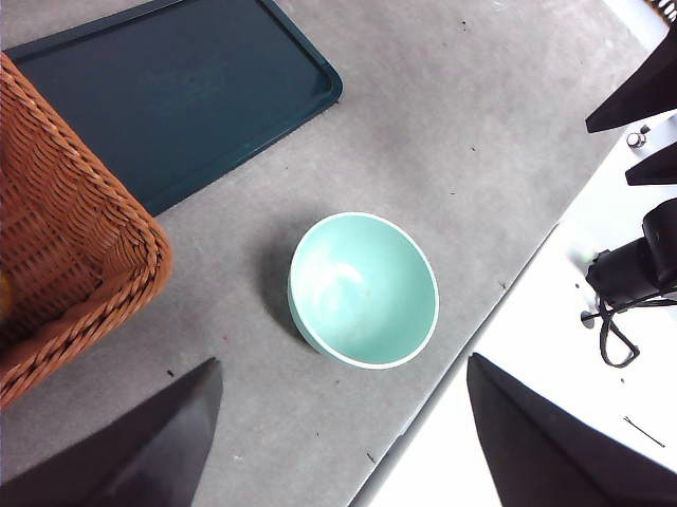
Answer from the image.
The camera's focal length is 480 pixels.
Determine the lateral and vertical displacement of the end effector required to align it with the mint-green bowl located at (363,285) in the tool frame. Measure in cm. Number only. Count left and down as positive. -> [-1.3, +9.8]
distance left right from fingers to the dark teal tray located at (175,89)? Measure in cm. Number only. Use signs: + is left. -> +14.5
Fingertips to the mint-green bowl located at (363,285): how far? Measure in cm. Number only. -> 28.7
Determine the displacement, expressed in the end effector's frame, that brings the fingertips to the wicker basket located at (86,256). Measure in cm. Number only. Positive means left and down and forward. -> [+17.5, +4.3, +19.6]
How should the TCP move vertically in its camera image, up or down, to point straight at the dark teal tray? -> up
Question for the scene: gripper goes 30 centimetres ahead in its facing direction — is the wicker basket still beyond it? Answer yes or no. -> No.
